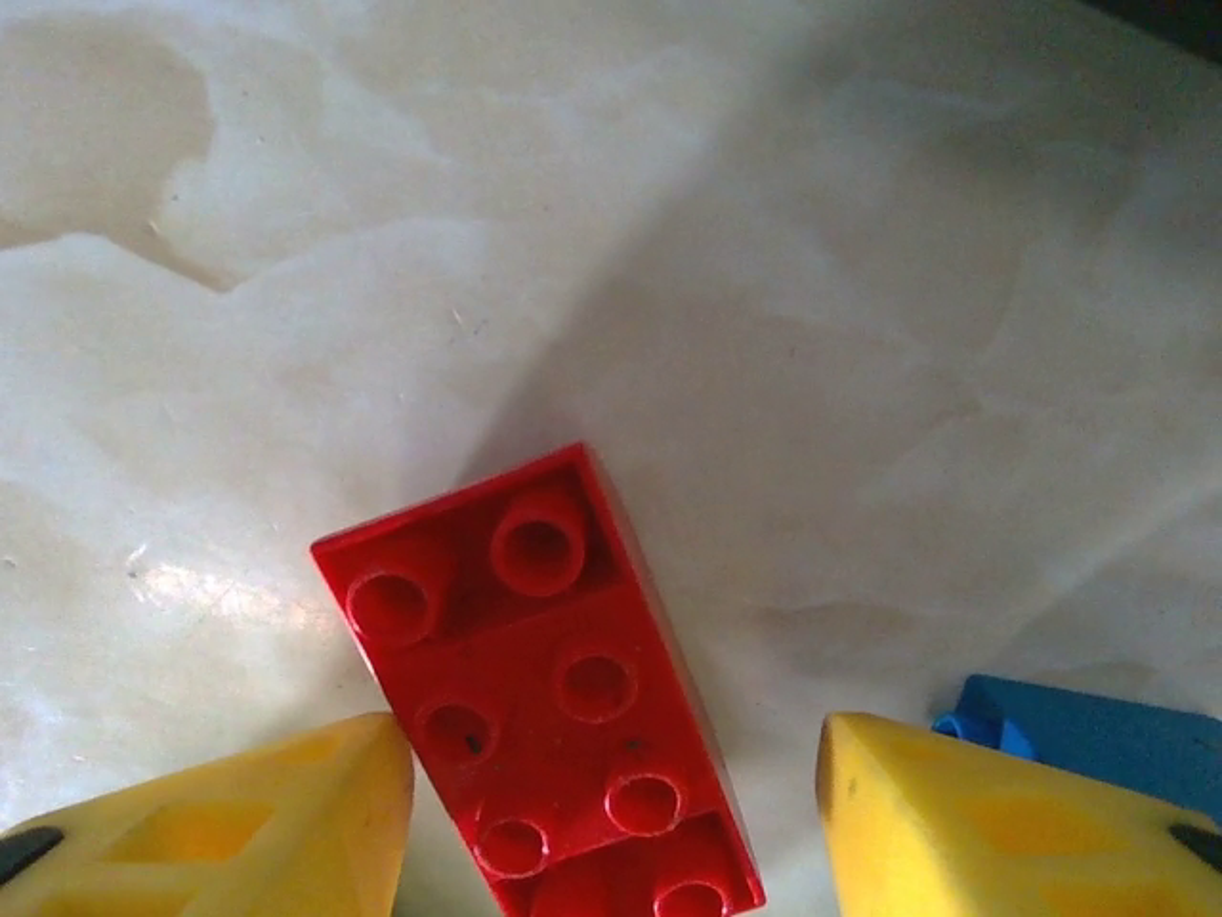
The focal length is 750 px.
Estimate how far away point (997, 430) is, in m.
0.096
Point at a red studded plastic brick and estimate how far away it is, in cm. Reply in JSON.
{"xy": [547, 688], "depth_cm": 8.2}
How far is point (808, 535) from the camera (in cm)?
10.0
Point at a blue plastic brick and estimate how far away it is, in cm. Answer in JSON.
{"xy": [1098, 738], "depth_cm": 9.7}
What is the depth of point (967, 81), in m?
0.085
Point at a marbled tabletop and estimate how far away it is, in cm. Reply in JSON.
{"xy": [858, 287], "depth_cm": 9.1}
